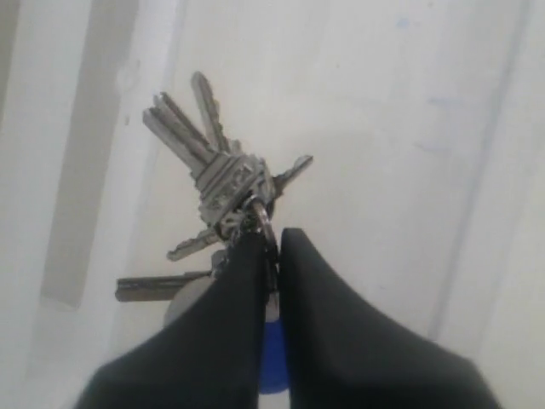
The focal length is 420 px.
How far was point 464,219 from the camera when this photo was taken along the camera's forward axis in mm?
208

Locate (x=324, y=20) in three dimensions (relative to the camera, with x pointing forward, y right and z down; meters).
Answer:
(0.223, 0.028, -0.087)

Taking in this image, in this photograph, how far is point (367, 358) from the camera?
0.063 metres

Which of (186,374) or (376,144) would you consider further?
(376,144)

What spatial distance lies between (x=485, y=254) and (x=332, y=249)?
0.242 ft

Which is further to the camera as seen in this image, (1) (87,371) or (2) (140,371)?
(1) (87,371)

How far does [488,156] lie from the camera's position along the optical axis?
205 millimetres

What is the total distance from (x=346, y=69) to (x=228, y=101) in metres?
0.067

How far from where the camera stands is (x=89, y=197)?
258mm

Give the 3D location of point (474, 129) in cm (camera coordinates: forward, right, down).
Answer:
(20.7, 10.0, -2.7)

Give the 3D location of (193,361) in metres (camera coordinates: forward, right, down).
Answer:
(0.064, -0.012, 0.027)

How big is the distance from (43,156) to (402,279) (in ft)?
0.739

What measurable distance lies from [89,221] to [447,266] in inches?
8.08

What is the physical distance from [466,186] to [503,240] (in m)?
0.031

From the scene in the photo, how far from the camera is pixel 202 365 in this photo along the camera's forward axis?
0.202ft

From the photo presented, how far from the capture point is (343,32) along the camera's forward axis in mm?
221

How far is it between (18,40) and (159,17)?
0.097m

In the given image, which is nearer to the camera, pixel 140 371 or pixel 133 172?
pixel 140 371

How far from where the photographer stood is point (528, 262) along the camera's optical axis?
0.661 ft

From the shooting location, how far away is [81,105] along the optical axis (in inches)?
10.14

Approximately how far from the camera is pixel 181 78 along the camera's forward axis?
0.242 metres
